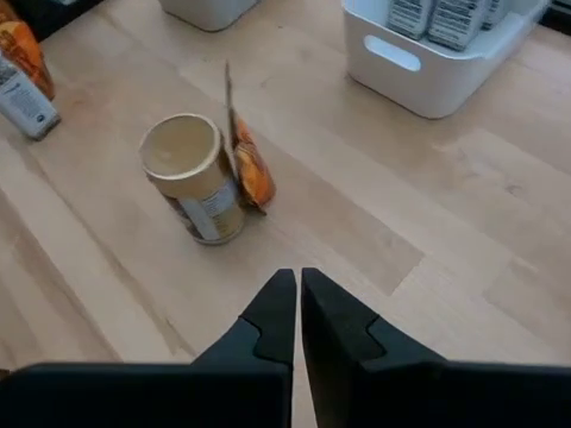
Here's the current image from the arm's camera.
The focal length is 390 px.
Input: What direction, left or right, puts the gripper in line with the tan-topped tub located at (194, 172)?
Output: Left.
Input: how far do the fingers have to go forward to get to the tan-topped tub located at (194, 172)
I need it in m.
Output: 0.150 m.
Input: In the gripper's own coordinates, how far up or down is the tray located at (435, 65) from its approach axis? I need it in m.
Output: Up 0.061 m.
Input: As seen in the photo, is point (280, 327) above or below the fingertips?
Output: Below.
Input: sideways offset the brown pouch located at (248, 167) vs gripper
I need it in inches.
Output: Left 0.8 in.
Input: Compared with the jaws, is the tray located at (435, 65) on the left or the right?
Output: Right.
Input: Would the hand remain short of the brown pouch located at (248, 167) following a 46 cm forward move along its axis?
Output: Nope.
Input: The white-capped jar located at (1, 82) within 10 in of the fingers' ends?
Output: Nope.
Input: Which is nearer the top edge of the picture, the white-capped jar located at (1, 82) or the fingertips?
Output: The white-capped jar located at (1, 82).
